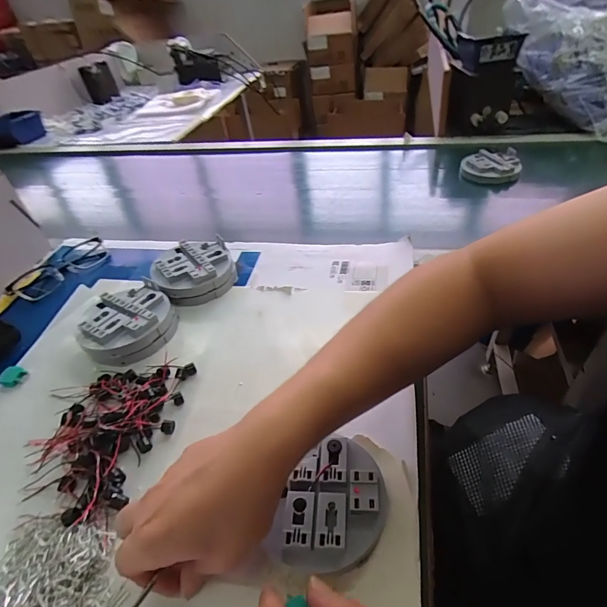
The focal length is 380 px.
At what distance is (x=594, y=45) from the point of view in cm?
74.8

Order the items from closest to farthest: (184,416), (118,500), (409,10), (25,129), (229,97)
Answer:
(118,500)
(184,416)
(25,129)
(229,97)
(409,10)

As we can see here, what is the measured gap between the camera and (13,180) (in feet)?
3.94

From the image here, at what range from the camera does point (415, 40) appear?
2.30 metres

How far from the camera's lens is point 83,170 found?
114.5 cm

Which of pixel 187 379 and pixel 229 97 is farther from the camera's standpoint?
pixel 229 97

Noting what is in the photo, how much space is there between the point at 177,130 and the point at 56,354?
832 mm

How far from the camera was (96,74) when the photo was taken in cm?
135.9

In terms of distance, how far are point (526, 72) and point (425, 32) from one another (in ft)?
6.05

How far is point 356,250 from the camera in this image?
545mm

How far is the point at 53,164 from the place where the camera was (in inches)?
44.47

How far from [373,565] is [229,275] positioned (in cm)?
35.6

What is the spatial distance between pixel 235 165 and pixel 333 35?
5.848ft

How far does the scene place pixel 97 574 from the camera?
0.900 ft

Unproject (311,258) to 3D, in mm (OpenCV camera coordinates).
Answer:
(12, -64, 542)

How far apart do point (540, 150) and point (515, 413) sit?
632 mm

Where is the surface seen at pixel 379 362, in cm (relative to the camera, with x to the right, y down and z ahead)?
(5.5, 4.3, 27.0)

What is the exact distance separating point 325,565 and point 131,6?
292.6cm

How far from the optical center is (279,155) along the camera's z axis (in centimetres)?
89.2

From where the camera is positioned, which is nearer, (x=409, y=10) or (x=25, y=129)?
(x=25, y=129)

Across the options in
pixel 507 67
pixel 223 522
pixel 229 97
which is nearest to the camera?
pixel 223 522

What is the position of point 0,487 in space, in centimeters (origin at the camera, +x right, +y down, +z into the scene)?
(-26.7, 16.3, 34.2)

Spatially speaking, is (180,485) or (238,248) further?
(238,248)
